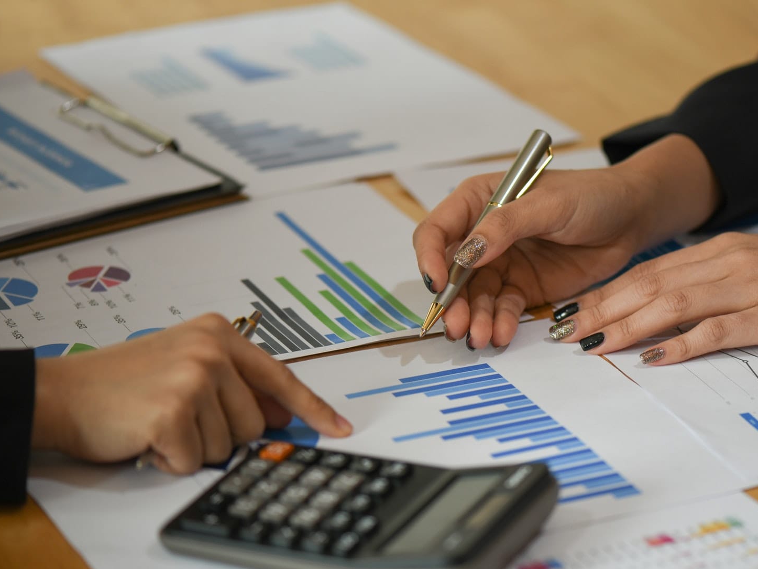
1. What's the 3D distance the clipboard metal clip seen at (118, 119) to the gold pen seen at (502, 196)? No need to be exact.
328 millimeters
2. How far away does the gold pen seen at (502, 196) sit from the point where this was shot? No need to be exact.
868 millimeters
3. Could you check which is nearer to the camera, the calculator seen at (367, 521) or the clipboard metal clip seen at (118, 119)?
The calculator
